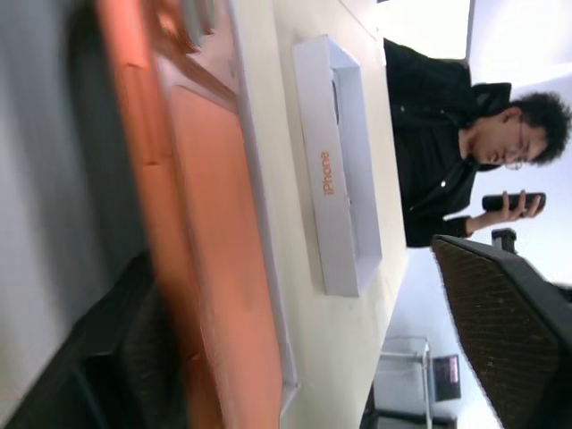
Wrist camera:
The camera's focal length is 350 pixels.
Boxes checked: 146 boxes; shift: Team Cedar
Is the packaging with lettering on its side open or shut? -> It is open.
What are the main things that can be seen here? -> In view are a white iPhone box, an orange object with a white edge, a pale tabletop, dark gripper fingers and a person in black holding a dark device.
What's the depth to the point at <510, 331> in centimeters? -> Somewhere near 6.6 cm.
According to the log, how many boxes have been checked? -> The log says 146 boxes have been checked.
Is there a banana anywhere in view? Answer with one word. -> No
